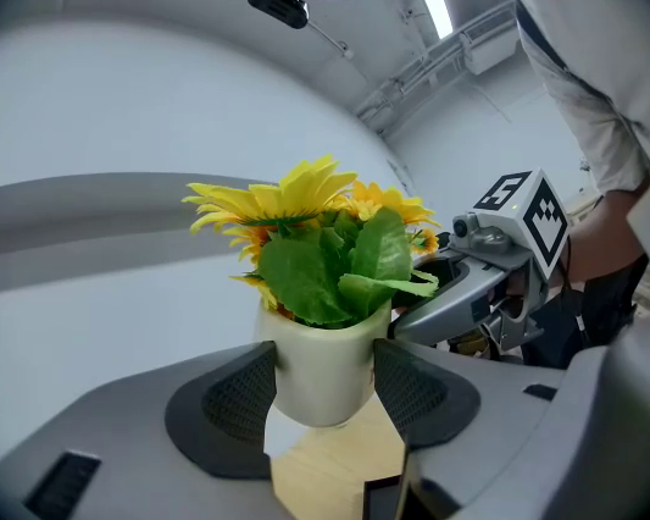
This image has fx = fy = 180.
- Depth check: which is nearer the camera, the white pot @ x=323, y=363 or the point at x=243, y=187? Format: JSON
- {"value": "white pot @ x=323, y=363"}
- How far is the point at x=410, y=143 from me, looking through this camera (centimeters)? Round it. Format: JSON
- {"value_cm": 267}
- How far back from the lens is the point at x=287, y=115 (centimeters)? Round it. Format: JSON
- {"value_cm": 83}
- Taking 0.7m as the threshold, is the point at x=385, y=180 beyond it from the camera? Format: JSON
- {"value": true}
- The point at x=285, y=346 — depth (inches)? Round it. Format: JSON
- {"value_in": 4}
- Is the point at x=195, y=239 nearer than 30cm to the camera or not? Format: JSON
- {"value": false}
